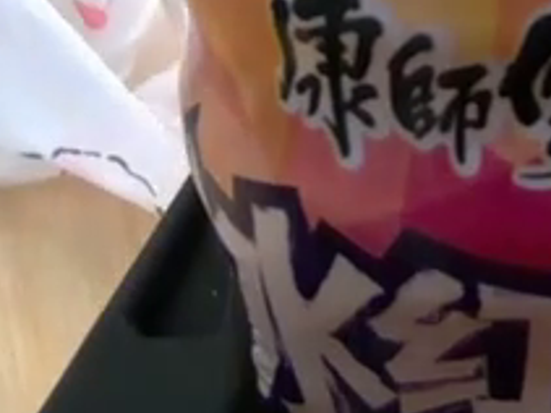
> Which would the camera see as farther away: pixel (19, 6) or pixel (79, 388)?
pixel (19, 6)
> Which would the camera see as farther away: pixel (293, 291) or pixel (35, 40)?
pixel (35, 40)
> Which would the camera see as farther away: pixel (306, 137) or pixel (178, 247)?
pixel (178, 247)
> Q: distance between pixel (473, 124) and pixel (293, 291)?
2.2 centimetres
> Depth reading at pixel (473, 124)?
5.9 centimetres
> Q: distance between pixel (306, 137) and pixel (178, 247)?
3.5 centimetres
> Taking depth into account, what's the distance between pixel (35, 40) and pixel (19, 6)?
1.0 centimetres
